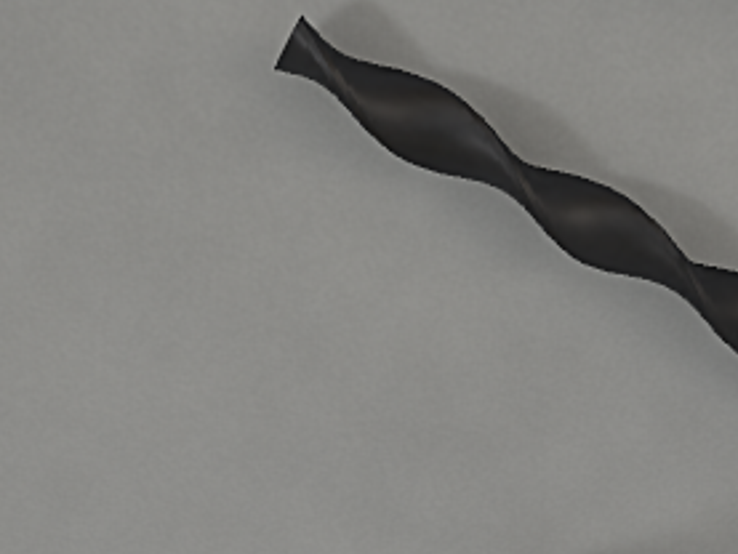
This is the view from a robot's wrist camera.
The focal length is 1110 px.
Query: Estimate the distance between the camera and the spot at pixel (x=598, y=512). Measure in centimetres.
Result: 13.8 cm from the camera.
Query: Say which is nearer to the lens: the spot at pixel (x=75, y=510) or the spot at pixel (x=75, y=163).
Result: That's the spot at pixel (x=75, y=163).
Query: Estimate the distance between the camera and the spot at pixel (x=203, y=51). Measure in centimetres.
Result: I'd say 11.9 cm.
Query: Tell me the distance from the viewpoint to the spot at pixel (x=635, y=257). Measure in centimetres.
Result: I'd estimate 11.5 cm.
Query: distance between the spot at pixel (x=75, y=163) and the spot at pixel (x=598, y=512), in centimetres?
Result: I'd say 7.4 cm.
